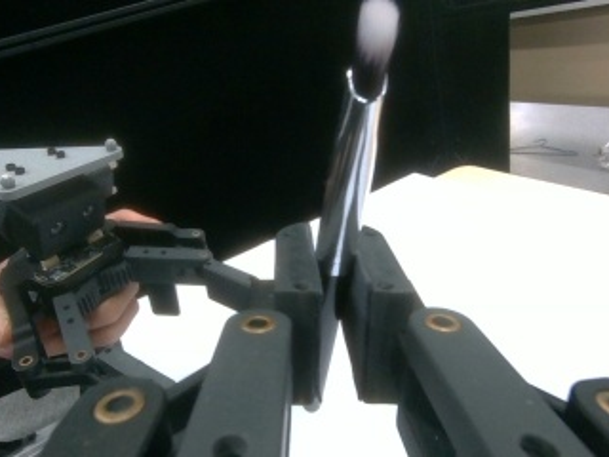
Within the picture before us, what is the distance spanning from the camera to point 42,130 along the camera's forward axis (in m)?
1.05

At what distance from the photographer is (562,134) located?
2.25m

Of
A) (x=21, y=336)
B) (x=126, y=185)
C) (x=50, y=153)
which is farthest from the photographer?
(x=126, y=185)

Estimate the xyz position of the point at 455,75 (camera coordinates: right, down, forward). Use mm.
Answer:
(502, -511, 1396)

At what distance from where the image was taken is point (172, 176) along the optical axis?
47.76 inches

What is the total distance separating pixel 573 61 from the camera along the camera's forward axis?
1638mm

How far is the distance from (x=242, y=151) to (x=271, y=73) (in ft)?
0.83

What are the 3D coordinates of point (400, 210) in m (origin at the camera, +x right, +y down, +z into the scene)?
(0.125, -0.024, 0.547)

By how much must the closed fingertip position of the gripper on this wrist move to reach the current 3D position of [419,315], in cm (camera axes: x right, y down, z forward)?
(1.6, 0.9, -3.9)

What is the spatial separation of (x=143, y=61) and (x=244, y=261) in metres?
0.85

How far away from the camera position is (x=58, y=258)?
21.6 centimetres

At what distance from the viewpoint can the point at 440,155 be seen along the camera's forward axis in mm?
1606

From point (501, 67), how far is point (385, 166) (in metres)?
0.48

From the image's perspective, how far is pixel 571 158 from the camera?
2011mm

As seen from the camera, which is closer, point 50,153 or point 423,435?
point 423,435

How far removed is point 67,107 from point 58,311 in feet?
3.49

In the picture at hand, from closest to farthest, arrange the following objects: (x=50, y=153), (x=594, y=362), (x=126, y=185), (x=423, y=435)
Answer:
(x=423, y=435) < (x=50, y=153) < (x=594, y=362) < (x=126, y=185)

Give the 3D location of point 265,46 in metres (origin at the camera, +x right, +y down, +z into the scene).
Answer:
(-0.118, -0.547, 1.238)

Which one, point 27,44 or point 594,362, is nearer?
point 594,362

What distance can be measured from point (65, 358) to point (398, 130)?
146.8 cm

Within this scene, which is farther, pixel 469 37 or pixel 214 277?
pixel 469 37

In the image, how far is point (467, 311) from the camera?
1.176 ft

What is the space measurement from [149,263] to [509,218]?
397 mm

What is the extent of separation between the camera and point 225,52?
119.4 cm

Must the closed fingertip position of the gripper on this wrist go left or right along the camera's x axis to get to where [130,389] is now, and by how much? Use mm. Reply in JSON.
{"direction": "left", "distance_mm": 28}

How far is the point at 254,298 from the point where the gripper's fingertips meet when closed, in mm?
113

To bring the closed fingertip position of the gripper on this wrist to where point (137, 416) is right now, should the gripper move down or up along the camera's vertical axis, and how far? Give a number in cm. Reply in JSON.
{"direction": "down", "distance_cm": 1.7}
